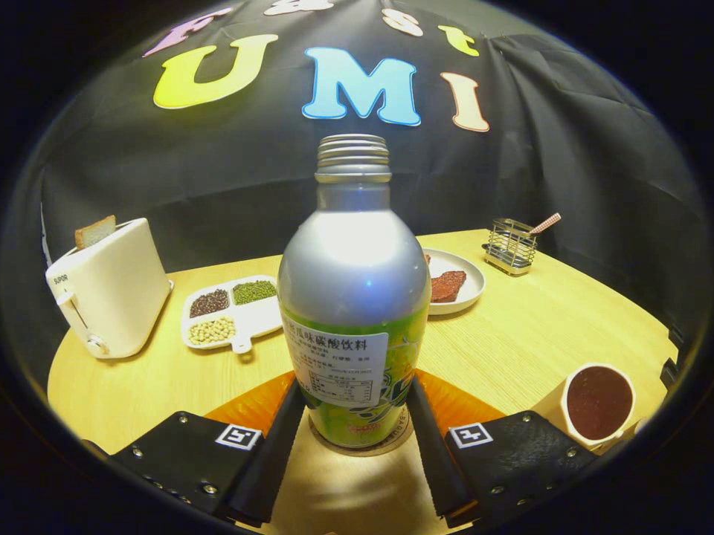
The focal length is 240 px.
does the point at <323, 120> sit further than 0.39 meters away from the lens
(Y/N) Y.
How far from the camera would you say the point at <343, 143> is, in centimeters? 8 centimeters.
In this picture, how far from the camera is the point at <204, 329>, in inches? 10 inches.
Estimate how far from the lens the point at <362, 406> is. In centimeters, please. 9 centimeters.
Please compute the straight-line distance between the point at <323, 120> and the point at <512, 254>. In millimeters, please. 549 millimeters.
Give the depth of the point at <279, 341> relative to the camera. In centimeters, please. 25 centimeters.
